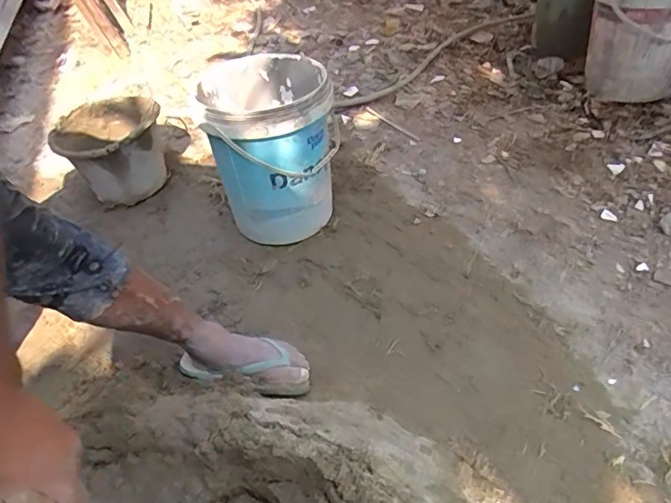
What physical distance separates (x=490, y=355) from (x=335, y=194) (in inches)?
25.67

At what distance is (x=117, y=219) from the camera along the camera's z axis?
57.04 inches

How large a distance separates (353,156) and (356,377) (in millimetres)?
844

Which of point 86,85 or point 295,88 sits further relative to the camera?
point 86,85

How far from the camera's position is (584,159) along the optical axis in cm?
146.7

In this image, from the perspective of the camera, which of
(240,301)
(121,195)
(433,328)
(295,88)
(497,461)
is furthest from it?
(121,195)

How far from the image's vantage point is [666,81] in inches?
61.41

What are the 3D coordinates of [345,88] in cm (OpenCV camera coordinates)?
(4.1, -66.2, 204.3)

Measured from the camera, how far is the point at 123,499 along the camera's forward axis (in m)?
0.732

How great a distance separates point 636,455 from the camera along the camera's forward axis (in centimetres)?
85.1

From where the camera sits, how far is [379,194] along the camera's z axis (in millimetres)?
1458

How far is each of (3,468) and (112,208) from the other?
3.956 ft

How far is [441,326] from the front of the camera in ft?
3.471

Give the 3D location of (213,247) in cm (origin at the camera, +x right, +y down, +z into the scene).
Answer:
(-32.2, -1.0, 132.4)

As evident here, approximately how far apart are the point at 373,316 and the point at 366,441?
1.446 feet

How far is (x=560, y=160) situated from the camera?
1500 millimetres

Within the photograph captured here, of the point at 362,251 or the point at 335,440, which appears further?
the point at 362,251

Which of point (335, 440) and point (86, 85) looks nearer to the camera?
point (335, 440)

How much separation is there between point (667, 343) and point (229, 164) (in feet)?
3.291

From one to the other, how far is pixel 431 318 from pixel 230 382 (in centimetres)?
43.5

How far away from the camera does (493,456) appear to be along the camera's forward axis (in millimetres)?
855

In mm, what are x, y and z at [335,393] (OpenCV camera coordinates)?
(-1, 272, 965)

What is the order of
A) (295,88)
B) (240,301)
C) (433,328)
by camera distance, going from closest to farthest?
(433,328) → (240,301) → (295,88)
